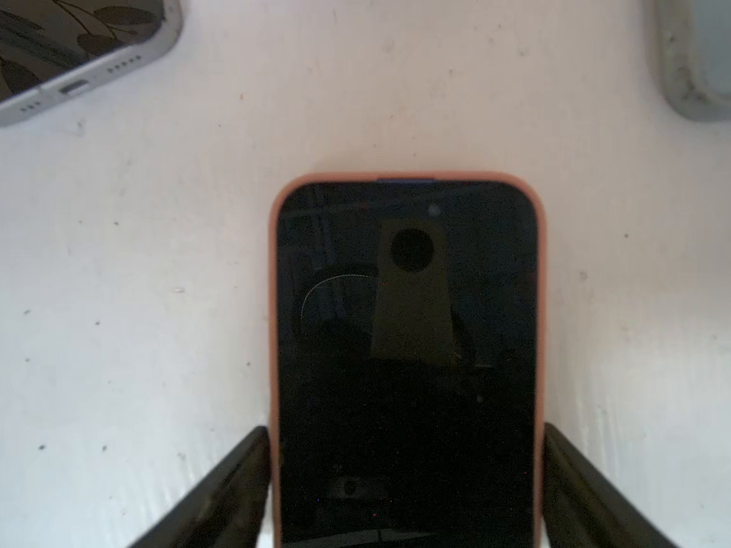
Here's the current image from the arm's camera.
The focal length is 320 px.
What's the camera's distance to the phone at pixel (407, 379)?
about 0.087 m
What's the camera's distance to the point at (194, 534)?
about 0.070 m
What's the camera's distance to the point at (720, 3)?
about 0.076 m
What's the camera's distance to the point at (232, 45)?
about 0.098 m
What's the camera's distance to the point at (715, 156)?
about 0.081 m
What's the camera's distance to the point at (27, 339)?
about 0.112 m
